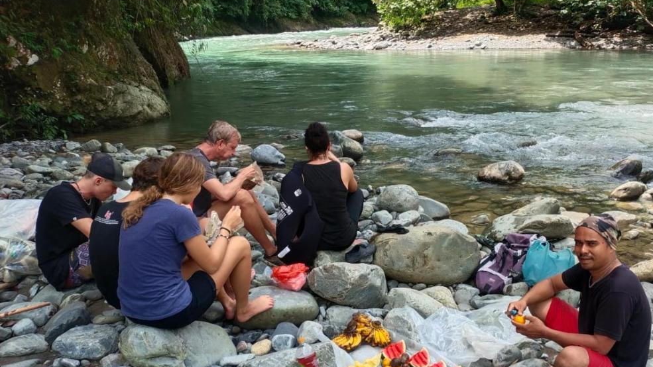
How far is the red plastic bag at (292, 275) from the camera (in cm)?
430.1
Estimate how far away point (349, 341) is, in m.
3.605
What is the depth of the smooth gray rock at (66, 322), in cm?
366.4
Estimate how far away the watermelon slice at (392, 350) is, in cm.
352.0
